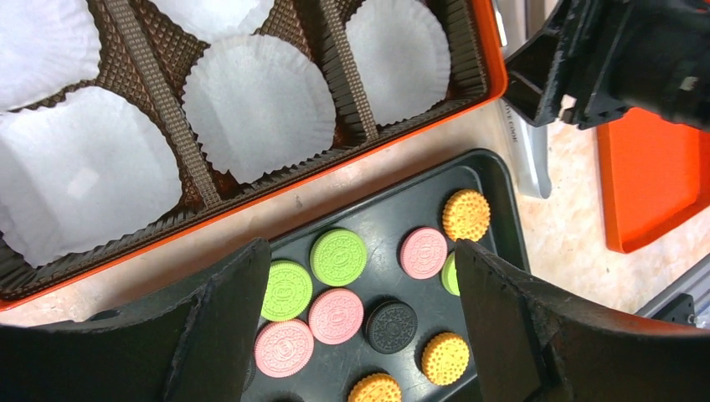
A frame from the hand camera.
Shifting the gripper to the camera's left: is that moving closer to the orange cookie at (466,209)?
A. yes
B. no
B.

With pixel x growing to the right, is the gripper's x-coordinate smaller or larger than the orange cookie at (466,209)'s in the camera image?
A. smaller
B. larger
A.

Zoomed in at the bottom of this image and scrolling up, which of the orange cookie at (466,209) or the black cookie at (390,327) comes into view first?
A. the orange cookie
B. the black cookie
B.

